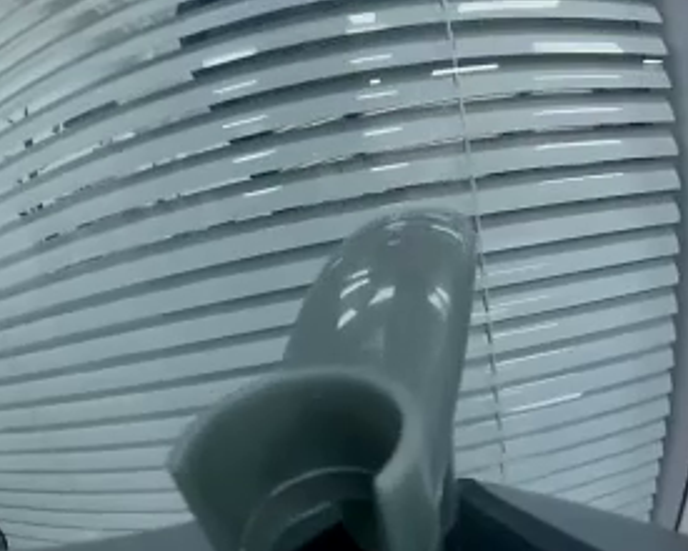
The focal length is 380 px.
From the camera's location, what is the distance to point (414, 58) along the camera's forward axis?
20.5 centimetres

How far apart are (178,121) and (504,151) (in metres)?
0.202

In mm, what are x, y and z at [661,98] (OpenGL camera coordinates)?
(204, 125, -185)

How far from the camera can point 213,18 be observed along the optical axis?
0.216 m

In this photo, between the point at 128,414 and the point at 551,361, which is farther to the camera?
the point at 128,414

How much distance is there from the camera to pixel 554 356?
22.6 cm

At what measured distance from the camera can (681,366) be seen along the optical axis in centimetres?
20.9

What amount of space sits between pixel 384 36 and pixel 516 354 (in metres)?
0.218

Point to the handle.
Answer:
[374,349]

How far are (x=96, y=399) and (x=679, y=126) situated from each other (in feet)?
1.563

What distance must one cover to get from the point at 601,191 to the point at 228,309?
253 millimetres

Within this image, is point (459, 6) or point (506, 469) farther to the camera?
point (506, 469)

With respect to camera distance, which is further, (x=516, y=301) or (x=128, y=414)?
(x=128, y=414)

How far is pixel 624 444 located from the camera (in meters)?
0.233

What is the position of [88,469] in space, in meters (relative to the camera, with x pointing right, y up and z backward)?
(-0.237, -0.166, -0.297)

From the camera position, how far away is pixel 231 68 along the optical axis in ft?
0.727

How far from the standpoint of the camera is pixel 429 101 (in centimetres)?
20.9

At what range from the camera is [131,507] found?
0.971ft
